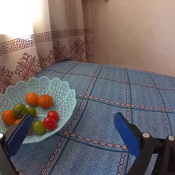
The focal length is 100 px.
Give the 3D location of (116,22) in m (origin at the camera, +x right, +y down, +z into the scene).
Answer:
(0.321, -0.650, 0.874)

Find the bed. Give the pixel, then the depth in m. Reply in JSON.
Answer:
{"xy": [132, 116], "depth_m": 0.243}

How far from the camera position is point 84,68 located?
0.471 metres

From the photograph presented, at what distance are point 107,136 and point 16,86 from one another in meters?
0.282

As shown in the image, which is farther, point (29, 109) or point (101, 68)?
point (101, 68)

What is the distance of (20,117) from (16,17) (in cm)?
39.2

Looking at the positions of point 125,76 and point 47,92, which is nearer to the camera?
point 47,92

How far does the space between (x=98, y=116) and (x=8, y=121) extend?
0.208 m

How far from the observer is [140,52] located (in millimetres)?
943

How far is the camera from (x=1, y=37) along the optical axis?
262mm

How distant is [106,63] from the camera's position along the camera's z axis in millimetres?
1141

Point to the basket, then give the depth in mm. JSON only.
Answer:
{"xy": [57, 89], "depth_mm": 279}

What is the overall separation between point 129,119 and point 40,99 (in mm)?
231

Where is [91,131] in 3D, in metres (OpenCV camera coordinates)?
(0.011, 0.093, 0.206)

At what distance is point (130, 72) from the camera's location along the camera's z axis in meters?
0.459

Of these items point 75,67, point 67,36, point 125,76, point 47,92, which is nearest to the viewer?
point 47,92

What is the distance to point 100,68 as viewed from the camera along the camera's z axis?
0.480 metres

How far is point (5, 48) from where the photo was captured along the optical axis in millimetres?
298

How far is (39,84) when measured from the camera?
0.288 m

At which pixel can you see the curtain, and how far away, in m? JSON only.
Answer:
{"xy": [10, 67], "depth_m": 0.345}
